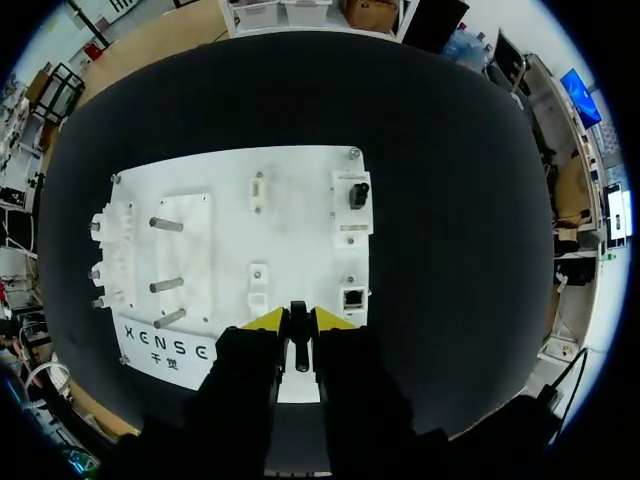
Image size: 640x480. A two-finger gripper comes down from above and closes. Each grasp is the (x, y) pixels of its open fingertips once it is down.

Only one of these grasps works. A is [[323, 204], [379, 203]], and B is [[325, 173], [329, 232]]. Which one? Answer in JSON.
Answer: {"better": "A", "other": "slips"}

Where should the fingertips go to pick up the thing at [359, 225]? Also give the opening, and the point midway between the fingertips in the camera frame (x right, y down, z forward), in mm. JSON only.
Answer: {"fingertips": [[316, 202], [385, 204]], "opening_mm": 54, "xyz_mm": [33, -24, 157]}

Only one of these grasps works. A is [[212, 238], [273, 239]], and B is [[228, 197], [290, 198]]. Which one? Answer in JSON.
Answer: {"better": "B", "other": "misses"}

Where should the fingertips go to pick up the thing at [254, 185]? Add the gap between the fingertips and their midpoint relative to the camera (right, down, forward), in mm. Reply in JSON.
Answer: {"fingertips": [[241, 195], [277, 195]], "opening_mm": 32, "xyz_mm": [-42, -33, 175]}

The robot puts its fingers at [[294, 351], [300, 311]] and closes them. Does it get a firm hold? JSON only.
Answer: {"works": false, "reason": "misses"}

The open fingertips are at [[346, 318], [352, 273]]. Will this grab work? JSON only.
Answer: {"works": true}

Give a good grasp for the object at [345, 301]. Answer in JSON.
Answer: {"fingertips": [[324, 298], [375, 294]]}

